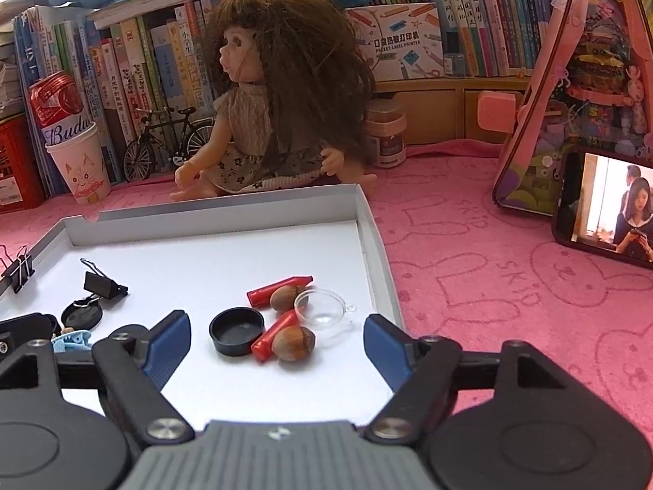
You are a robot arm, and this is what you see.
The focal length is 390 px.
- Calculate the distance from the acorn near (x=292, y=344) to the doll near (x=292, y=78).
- Around 24.1 centimetres.
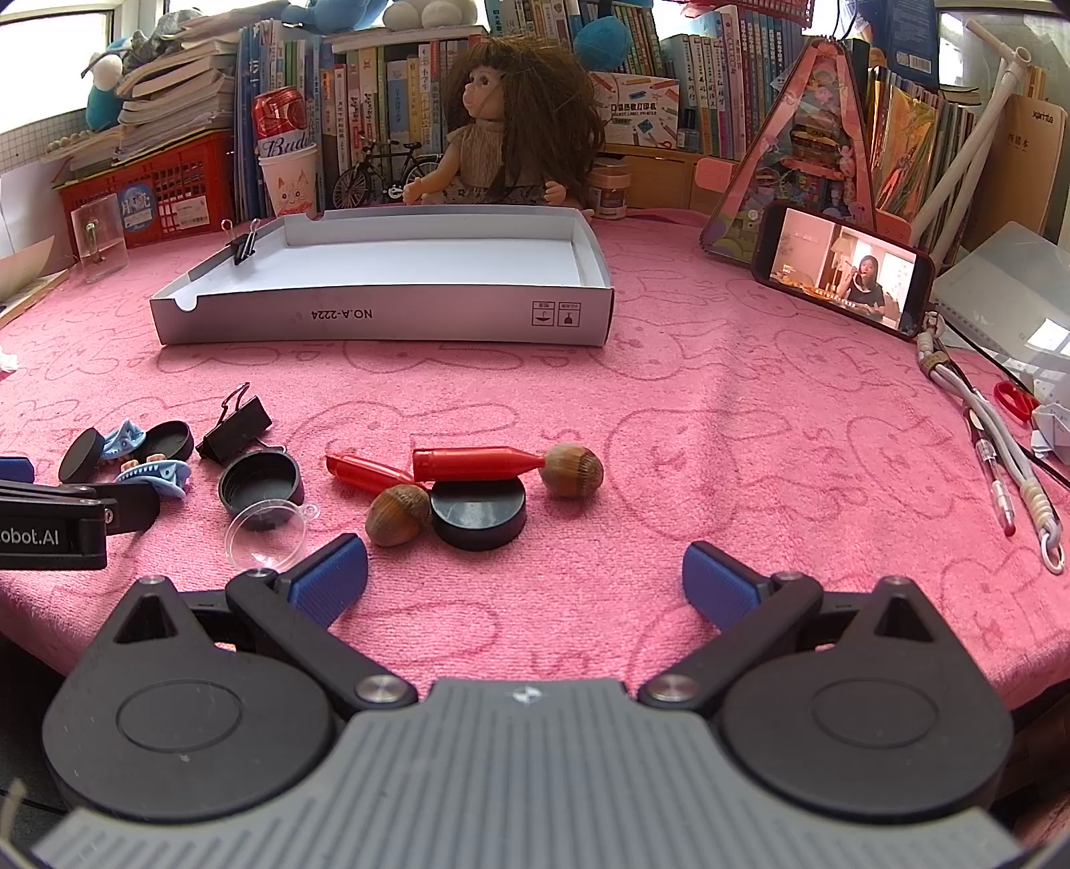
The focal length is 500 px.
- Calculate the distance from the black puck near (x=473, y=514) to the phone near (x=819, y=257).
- Around 38.4 centimetres.
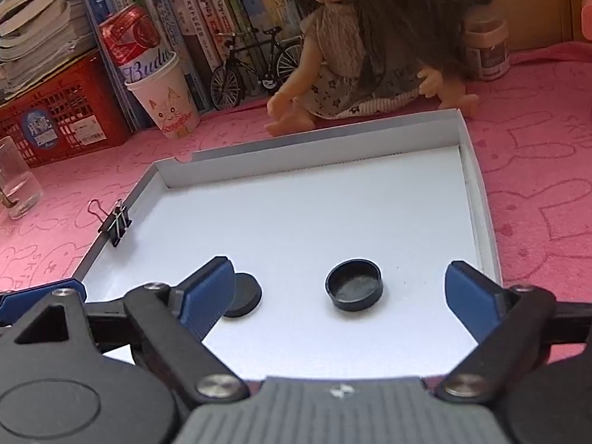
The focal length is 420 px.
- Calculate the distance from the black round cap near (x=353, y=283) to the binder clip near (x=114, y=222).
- Around 22.1 centimetres.
